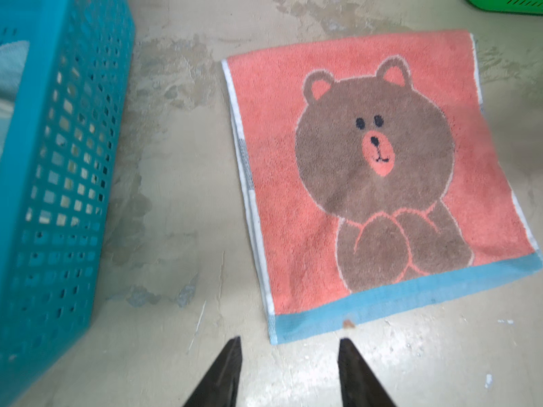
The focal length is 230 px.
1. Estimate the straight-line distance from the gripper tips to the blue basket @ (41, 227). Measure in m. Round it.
0.14 m.
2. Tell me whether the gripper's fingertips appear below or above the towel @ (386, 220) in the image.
Below.
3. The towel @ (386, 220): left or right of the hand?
Right.
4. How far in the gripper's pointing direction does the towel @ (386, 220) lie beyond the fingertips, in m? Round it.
0.12 m.
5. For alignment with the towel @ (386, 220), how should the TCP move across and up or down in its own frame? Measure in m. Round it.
0.09 m right and 0.03 m down.
